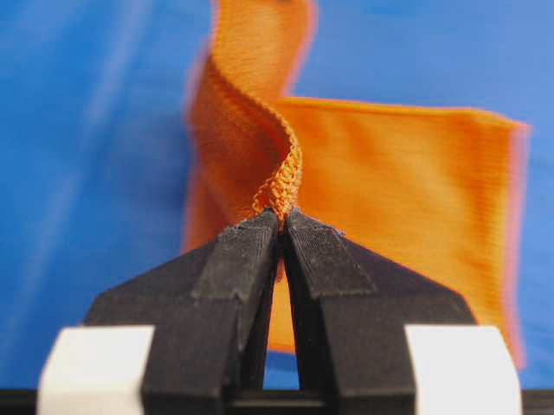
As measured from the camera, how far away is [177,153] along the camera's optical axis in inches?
12.78

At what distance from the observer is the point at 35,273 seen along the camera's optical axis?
0.295 metres

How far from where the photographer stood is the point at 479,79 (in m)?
0.340

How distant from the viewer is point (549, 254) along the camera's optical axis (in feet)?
0.947

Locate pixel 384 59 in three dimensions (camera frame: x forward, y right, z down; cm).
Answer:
(35.0, 7.5, -9.2)

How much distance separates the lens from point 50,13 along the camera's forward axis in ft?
1.242

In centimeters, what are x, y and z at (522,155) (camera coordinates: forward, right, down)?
(31.4, 14.6, -2.8)

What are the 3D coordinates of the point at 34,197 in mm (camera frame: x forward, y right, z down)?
(316, -134, -4)

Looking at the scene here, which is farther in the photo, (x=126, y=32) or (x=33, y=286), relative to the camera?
(x=126, y=32)

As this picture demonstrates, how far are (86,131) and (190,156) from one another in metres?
0.067

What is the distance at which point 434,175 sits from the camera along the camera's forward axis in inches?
11.50

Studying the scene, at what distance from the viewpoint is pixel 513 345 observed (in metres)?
0.268

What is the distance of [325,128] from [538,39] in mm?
164

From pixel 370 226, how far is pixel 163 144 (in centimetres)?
13.2

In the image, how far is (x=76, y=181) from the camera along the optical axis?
1.048ft

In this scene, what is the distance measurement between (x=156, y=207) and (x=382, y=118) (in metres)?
0.136

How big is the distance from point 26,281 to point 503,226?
253 millimetres

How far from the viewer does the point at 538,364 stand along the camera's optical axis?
0.264m

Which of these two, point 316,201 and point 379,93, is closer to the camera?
point 316,201

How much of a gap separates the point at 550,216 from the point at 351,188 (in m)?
0.111
